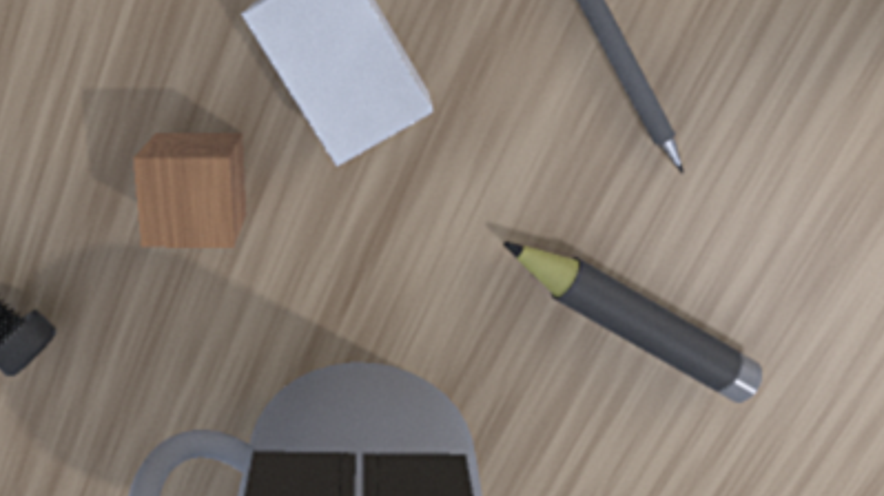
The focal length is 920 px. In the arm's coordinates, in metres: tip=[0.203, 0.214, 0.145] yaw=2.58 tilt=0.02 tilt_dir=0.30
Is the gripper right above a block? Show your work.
Block: at (340, 58)
Going straight down, the gripper lands at: (370, 109)
Offset right in the image ≈ -0.009 m
Offset up in the image ≈ 0.017 m
Image right, in the arm's axes = (cos(yaw), sin(yaw)) = (cos(2.58), sin(2.58)) = (-0.846, 0.533)
Image up, in the arm's axes = (-sin(yaw), cos(yaw)) = (-0.533, -0.846)
Move = offset right · image right + offset up · image up = -0.009 · (-0.846, 0.533) + 0.017 · (-0.533, -0.846) = (-0.001, -0.019) m
New position = tip + move = (0.203, 0.214) + (-0.001, -0.019) = (0.202, 0.195) m
Distance to move = √((-0.001)² + (-0.019)²) = 0.019 m
Lined up (within 0.02 m)? 0.019 < 0.02, so yes
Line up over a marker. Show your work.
Marker: at (643, 322)
Going straight down, the gripper lands at: (370, 109)
Offset right in the image ≈ 0.099 m
Offset up in the image ≈ -0.080 m
Image right, in the arm's axes = (cos(yaw), sin(yaw)) = (cos(2.58), sin(2.58)) = (-0.846, 0.533)
Image up, in the arm's axes = (-sin(yaw), cos(yaw)) = (-0.533, -0.846)
Move = offset right · image right + offset up · image up = 0.099 · (-0.846, 0.533) + (-0.080) · (-0.533, -0.846) = (-0.041, 0.120) m
New position = tip + move = (0.203, 0.214) + (-0.041, 0.120) = (0.162, 0.334) m
Distance to move = √((-0.041)² + 0.120²) = 0.127 m
Lined up before the move (within 0.02 m)? 0.127 ≥ 0.02, so no
